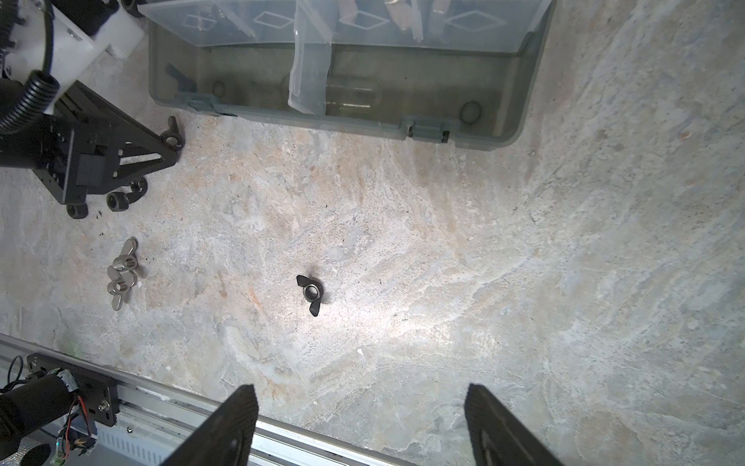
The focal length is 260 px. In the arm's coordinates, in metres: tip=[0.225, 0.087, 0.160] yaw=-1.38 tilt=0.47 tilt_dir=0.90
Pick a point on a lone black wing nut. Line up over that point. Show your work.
Lone black wing nut: at (311, 294)
Where the gripper would land: (408, 290)
Offset right in the picture ~ -0.098 m
Offset up in the picture ~ -0.011 m
Picture right, in the arm's axes = (cos(yaw), sin(yaw)) = (cos(-1.38), sin(-1.38)) = (0.190, -0.982)
Picture up, in the arm's axes = (-sin(yaw), cos(yaw)) = (0.982, 0.190)
Move = offset right * picture right + offset up * picture up = -0.098 * (0.190, -0.982) + (-0.011) * (0.982, 0.190) = (-0.029, 0.094) m
New position = tip + move = (0.225, 0.087) + (-0.029, 0.094) = (0.196, 0.181) m
Distance to move = sqrt((-0.029)**2 + 0.094**2) = 0.098 m
Lined up to begin with (within 0.02 m)? 0.098 >= 0.02, so no
